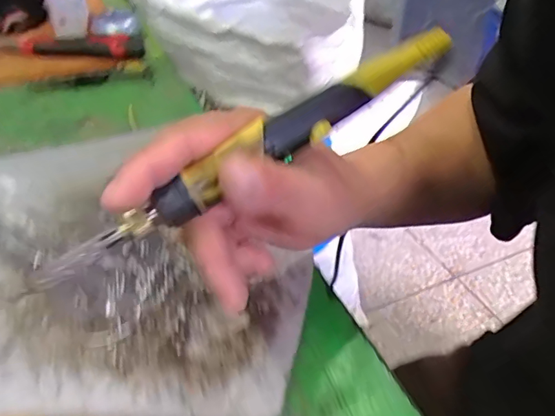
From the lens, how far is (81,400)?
23.2 centimetres

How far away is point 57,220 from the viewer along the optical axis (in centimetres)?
32.7

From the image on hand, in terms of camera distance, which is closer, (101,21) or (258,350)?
(258,350)

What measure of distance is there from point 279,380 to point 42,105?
39.0 centimetres

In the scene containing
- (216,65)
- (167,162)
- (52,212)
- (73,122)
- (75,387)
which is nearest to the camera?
(167,162)

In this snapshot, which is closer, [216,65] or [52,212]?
[52,212]

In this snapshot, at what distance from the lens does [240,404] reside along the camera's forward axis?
23.3cm

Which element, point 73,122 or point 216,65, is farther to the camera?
point 216,65

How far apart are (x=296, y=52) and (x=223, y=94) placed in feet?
0.363

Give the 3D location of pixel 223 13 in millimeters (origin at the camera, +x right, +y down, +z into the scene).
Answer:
(-93, -333, 814)

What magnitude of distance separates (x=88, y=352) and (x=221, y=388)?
0.074m

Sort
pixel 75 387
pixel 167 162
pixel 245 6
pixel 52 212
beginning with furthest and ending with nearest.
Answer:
pixel 245 6, pixel 52 212, pixel 75 387, pixel 167 162

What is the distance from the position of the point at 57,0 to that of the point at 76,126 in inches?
11.95

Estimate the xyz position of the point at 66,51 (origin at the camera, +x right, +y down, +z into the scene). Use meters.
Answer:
(-0.249, -0.186, 0.563)

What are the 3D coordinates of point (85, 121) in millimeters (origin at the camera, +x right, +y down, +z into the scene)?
(-188, -85, 467)

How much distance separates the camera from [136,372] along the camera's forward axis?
0.240 m

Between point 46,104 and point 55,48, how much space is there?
11.8 centimetres

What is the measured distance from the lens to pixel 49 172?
361mm

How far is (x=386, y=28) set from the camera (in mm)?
2528

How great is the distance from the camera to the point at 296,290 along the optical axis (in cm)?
29.1

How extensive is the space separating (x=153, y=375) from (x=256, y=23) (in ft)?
2.354

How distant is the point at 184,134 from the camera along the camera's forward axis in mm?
185

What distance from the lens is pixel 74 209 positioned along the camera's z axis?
1.100ft
